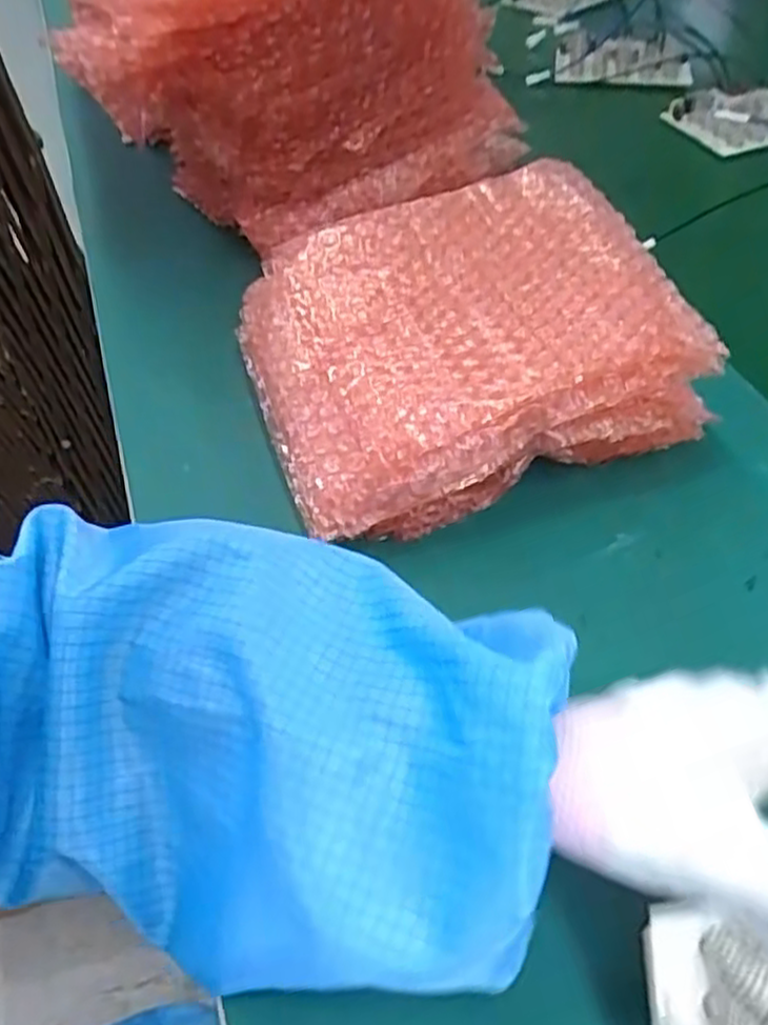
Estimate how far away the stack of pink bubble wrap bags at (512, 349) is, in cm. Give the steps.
Opposite edges: (284, 479), (710, 324)
True size ≈ 24.1 cm
Size in the image = √((710 - 284)² + (479 - 324)²) = 453 px
Focal length ≈ 780 px
Depth = focal length × true size / size in the image = 780 × 24.1 / 453 = 41.5 cm
